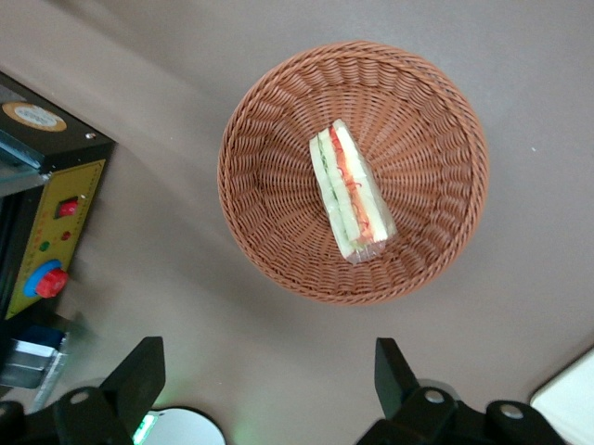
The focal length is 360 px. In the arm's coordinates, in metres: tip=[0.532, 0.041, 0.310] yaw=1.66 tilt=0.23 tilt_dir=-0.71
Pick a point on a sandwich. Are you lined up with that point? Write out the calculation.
Sandwich: pixel (348, 194)
Where the gripper would land: (328, 190)
Error right in the image ≈ 0.027 m
Error up in the image ≈ 0.019 m
Image right, in the arm's axes = (cos(yaw), sin(yaw)) = (cos(1.66), sin(1.66)) = (-0.089, 0.996)
Image up, in the arm's axes = (-sin(yaw), cos(yaw)) = (-0.996, -0.089)
Move = error right · image right + error up · image up = 0.027 · (-0.089, 0.996) + 0.019 · (-0.996, -0.089) = (-0.021, 0.025) m
New position = tip + move = (0.532, 0.041) + (-0.021, 0.025) = (0.511, 0.066) m
Distance to move = √((-0.021)² + 0.025²) = 0.033 m
Lined up (within 0.02 m)? 0.033 ≥ 0.02, so no
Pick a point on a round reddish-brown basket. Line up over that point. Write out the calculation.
Round reddish-brown basket: pixel (270, 241)
Where the gripper would land: (328, 190)
Error right in the image ≈ -0.071 m
Error up in the image ≈ -0.062 m
Image right, in the arm's axes = (cos(yaw), sin(yaw)) = (cos(1.66), sin(1.66)) = (-0.089, 0.996)
Image up, in the arm's axes = (-sin(yaw), cos(yaw)) = (-0.996, -0.089)
Move = error right · image right + error up · image up = -0.071 · (-0.089, 0.996) + (-0.062) · (-0.996, -0.089) = (0.068, -0.065) m
New position = tip + move = (0.532, 0.041) + (0.068, -0.065) = (0.600, -0.024) m
Distance to move = √(0.068² + (-0.065)²) = 0.094 m
Lined up before the move (within 0.02 m)? 0.094 ≥ 0.02, so no
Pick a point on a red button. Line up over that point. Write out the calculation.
Red button: pixel (46, 279)
Where the gripper would land: (328, 190)
Error right in the image ≈ -0.365 m
Error up in the image ≈ -0.110 m
Image right, in the arm's axes = (cos(yaw), sin(yaw)) = (cos(1.66), sin(1.66)) = (-0.089, 0.996)
Image up, in the arm's axes = (-sin(yaw), cos(yaw)) = (-0.996, -0.089)
Move = error right · image right + error up · image up = -0.365 · (-0.089, 0.996) + (-0.110) · (-0.996, -0.089) = (0.142, -0.354) m
New position = tip + move = (0.532, 0.041) + (0.142, -0.354) = (0.674, -0.313) m
Distance to move = √(0.142² + (-0.354)²) = 0.381 m
Lined up before the move (within 0.02 m)? 0.381 ≥ 0.02, so no
